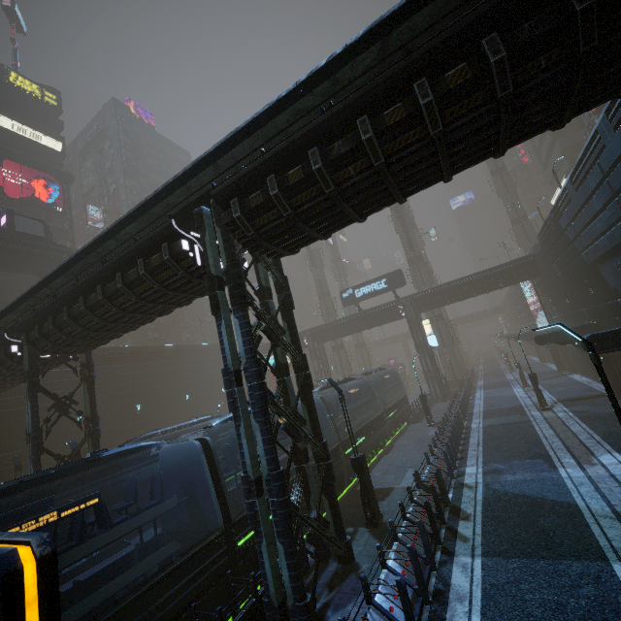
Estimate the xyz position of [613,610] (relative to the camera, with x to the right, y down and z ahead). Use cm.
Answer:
(601, 595, 616)

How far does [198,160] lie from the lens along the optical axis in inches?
326

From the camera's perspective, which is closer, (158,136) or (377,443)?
(377,443)

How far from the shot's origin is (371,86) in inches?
272

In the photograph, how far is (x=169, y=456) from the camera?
1030cm

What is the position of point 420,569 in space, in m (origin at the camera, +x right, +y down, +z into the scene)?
(2.67, 6.27, 7.53)

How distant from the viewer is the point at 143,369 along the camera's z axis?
112 feet

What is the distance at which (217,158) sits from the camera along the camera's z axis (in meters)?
8.47

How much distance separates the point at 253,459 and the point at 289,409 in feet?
5.62

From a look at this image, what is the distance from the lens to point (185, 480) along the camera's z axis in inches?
388

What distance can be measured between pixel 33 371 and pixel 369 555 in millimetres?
17310

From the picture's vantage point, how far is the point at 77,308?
511 inches

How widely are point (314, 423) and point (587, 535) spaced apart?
7.98m

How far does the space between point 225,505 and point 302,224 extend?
883 cm

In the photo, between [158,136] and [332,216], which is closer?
[332,216]

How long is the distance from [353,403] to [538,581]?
13797mm

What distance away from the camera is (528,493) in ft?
36.8

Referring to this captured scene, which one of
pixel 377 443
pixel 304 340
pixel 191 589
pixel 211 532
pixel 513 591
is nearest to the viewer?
pixel 513 591

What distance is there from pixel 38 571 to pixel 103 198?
65875 mm

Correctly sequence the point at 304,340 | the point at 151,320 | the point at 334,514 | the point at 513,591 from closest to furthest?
the point at 513,591 → the point at 334,514 → the point at 151,320 → the point at 304,340

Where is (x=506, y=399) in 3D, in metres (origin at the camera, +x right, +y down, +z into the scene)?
(17.32, 7.86, 27.50)

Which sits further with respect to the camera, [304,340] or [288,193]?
[304,340]

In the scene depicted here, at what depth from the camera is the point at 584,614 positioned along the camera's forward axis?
20.4 feet
